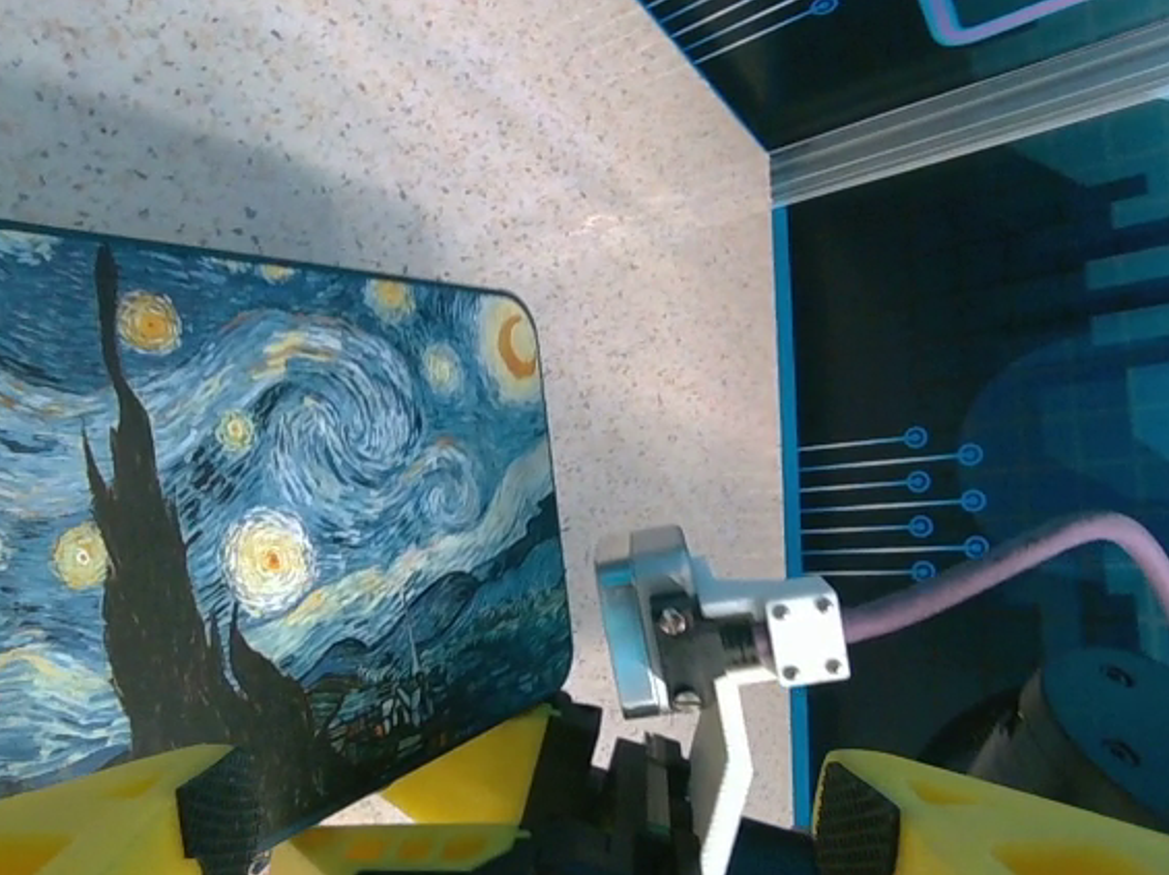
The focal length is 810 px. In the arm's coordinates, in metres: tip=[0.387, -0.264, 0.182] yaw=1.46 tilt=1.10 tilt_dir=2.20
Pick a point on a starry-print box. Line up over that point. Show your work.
Starry-print box: pixel (241, 495)
Where the gripper would land: (121, 729)
Gap right in the image ≈ 0.020 m
Gap up in the image ≈ 0.046 m
Image right, in the arm's axes = (cos(yaw), sin(yaw)) = (cos(1.46), sin(1.46)) = (0.111, 0.994)
Image up, in the arm's axes = (-sin(yaw), cos(yaw)) = (-0.994, 0.111)
Move = gap right × image right + gap up × image up = 0.020 × (0.111, 0.994) + 0.046 × (-0.994, 0.111) = (-0.044, 0.025) m
Goal = tip + move = (0.387, -0.264) + (-0.044, 0.025) = (0.343, -0.239) m
Distance to move = √((-0.044)² + 0.025²) = 0.051 m
Lined up already (within 0.02 m)? 0.051 ≥ 0.02, so no
